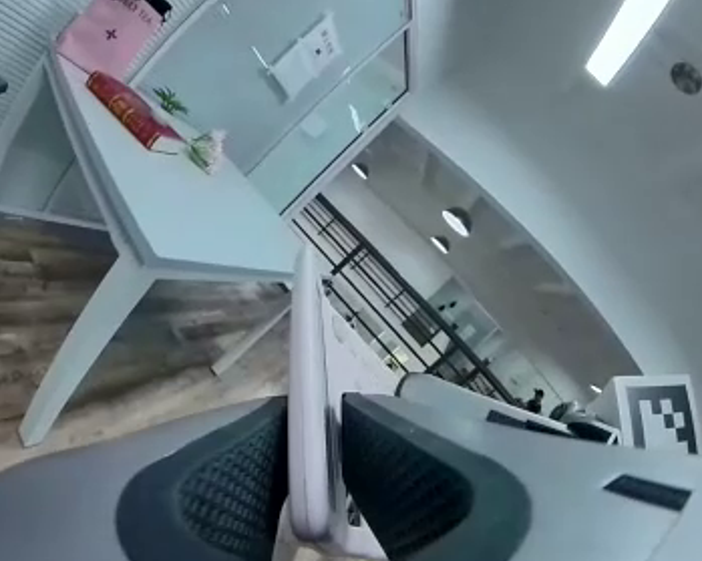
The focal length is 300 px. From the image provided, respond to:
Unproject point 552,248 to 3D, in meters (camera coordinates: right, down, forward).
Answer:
(1.980, -0.284, 2.756)

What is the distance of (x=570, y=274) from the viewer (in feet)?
8.958

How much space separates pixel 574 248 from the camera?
2.728 metres

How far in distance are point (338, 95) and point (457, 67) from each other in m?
1.735

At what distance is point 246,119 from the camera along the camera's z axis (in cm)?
158.1

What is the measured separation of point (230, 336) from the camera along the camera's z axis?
1.793 metres

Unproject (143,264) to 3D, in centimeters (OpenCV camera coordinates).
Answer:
(-30.2, -1.9, 38.4)

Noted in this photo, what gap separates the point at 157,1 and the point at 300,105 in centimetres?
132.0

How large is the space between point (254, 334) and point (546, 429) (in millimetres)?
1359

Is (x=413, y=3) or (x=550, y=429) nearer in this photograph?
(x=550, y=429)

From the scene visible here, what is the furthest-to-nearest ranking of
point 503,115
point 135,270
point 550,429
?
1. point 503,115
2. point 135,270
3. point 550,429

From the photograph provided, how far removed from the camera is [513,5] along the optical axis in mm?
1975

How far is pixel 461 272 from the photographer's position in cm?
454.2

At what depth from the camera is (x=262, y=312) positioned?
2399 mm

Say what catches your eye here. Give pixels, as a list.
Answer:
- calculator (308, 381)

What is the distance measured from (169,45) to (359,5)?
1.177 m

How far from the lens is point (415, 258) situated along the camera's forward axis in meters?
4.593

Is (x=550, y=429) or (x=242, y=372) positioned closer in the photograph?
(x=550, y=429)
